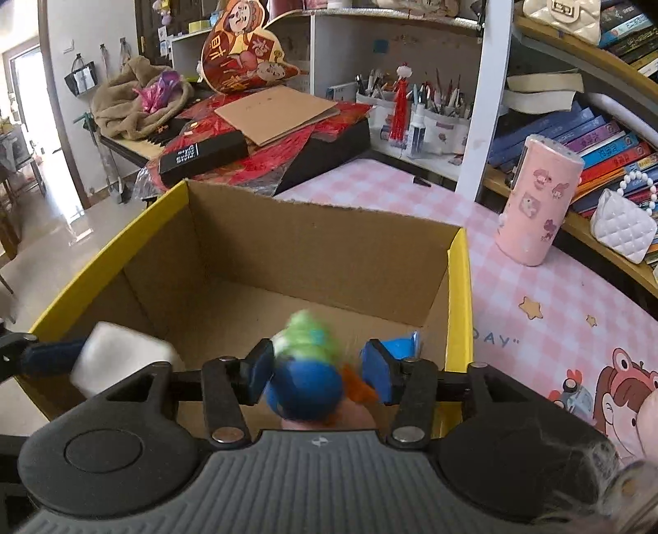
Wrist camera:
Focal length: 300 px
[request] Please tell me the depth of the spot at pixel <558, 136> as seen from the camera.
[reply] Roughly 36.1 cm.
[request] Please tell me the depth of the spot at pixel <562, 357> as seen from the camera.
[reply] Roughly 24.7 cm.
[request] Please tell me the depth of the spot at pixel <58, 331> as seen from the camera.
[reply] Roughly 14.4 cm.
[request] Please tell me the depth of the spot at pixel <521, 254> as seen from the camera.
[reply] Roughly 34.7 cm.
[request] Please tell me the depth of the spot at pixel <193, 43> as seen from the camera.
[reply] Roughly 90.0 cm.
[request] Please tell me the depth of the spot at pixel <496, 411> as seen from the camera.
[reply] Roughly 5.8 cm.
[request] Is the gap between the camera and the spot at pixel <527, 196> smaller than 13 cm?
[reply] No.
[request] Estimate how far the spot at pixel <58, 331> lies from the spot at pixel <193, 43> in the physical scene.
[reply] Roughly 126.9 cm.
